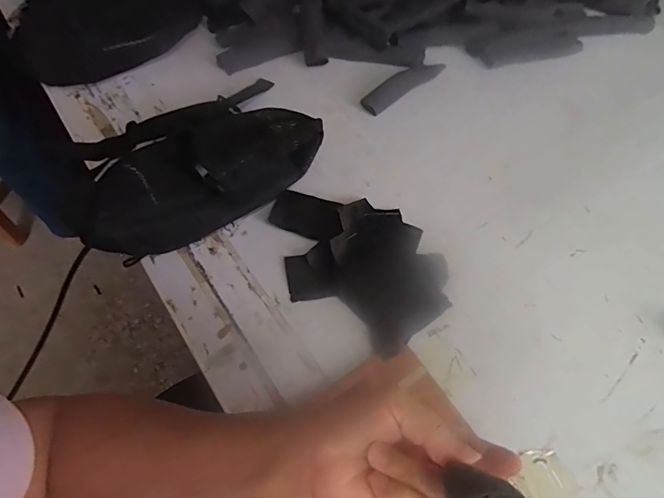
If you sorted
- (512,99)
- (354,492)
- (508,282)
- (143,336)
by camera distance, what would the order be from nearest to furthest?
(354,492), (508,282), (512,99), (143,336)

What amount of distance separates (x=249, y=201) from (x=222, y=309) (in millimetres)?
123

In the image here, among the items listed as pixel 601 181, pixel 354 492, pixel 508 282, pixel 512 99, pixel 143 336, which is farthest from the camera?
pixel 143 336

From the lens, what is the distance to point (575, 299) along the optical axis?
1.615 feet

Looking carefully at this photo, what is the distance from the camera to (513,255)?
516 mm

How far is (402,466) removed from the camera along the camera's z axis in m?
0.241

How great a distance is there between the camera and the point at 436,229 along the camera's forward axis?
53.0 centimetres

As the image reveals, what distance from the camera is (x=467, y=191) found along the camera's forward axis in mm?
559

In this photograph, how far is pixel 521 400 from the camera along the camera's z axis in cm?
44.2

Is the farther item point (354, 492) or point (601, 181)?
point (601, 181)

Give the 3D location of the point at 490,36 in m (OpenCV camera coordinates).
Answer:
(0.239, -0.319, 0.660)

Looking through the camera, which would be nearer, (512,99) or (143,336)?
(512,99)

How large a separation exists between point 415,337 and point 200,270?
248mm

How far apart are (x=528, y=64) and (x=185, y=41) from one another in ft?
1.698

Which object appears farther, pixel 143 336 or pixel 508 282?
pixel 143 336

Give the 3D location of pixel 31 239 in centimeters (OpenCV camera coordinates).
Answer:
(-94.9, -2.9, 138.5)

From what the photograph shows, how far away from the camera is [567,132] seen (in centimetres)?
61.6

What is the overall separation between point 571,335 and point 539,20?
1.584 ft

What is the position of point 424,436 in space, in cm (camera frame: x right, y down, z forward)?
(5.1, 10.4, 24.3)

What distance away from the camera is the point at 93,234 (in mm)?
444

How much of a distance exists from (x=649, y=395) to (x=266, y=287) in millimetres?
411

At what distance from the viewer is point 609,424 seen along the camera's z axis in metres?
0.430

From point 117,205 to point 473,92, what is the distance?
19.65 inches
